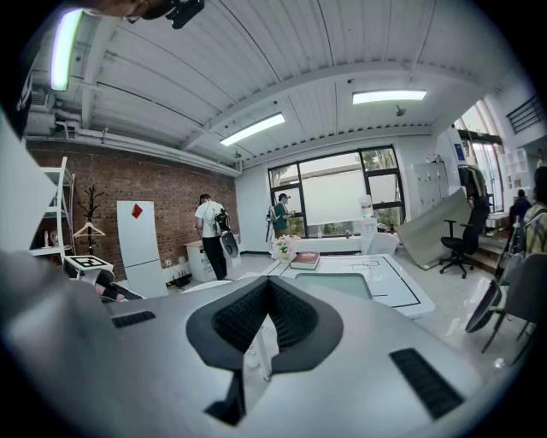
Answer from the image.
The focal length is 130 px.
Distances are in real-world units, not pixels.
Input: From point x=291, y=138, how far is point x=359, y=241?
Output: ~2.95 m.
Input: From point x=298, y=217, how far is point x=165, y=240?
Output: ~3.25 m.
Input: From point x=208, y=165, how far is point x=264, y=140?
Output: ~1.52 m.
